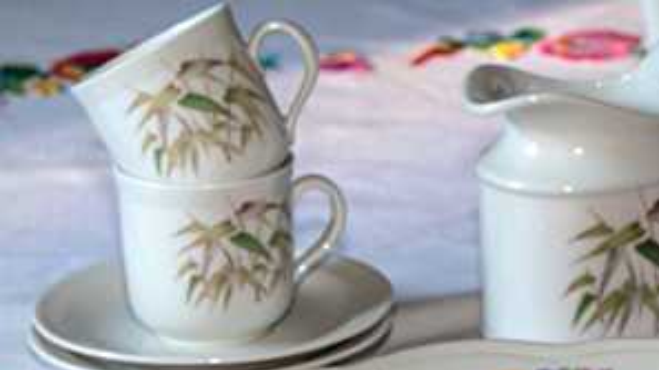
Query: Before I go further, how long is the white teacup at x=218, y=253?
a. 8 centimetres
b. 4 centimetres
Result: a
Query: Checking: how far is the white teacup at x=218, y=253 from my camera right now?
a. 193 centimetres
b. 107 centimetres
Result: b
